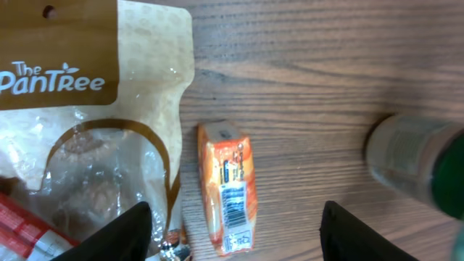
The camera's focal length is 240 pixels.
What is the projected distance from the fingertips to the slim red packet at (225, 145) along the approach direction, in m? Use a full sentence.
The axial distance from the jaws to the slim red packet at (225, 145) is 0.038 metres.
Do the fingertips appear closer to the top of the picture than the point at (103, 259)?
Yes.
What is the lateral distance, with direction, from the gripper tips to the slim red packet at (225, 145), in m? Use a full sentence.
Compared with the fingertips, the slim red packet at (225, 145) sits off to the side by 0.003 metres left.
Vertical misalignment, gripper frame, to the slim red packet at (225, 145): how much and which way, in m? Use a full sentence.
In the gripper frame, the vertical correction needed to align with the slim red packet at (225, 145) is 0.010 metres up.
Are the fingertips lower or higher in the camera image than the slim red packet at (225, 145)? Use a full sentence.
In the camera image, the fingertips appear lower than the slim red packet at (225, 145).
